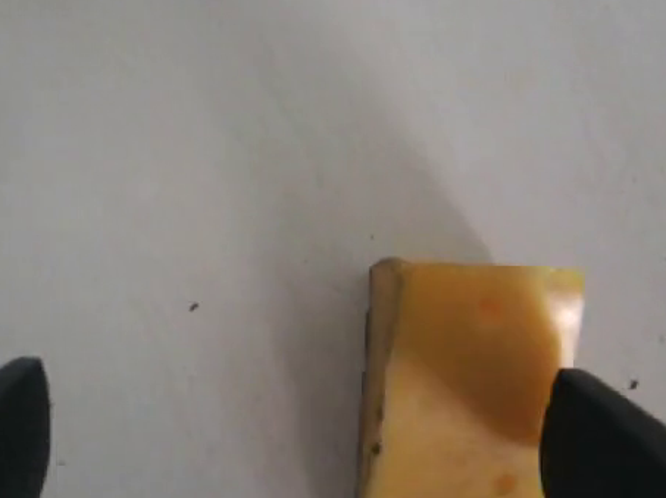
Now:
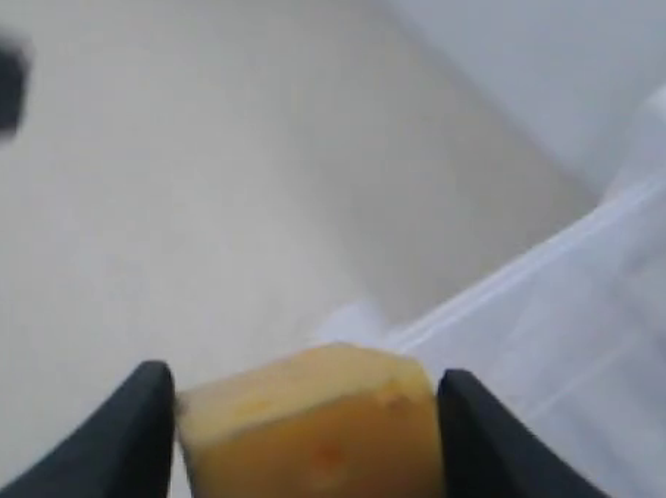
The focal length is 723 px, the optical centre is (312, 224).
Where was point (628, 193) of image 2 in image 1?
out of view
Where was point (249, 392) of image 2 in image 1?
moved
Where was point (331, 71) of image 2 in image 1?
out of view
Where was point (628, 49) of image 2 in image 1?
out of view
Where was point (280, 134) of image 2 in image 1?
out of view
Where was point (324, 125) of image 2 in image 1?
out of view
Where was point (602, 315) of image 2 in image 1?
out of view
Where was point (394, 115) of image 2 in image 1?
out of view
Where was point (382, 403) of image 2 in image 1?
moved
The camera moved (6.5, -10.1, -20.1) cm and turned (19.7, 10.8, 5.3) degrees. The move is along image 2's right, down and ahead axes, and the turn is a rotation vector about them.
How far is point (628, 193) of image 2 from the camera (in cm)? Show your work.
Match in image 1: out of view, so can't triangulate
Estimated depth: about 31.7 cm
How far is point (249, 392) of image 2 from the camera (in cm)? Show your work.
Match in image 1: it moved, so can't triangulate
Estimated depth: about 10.4 cm
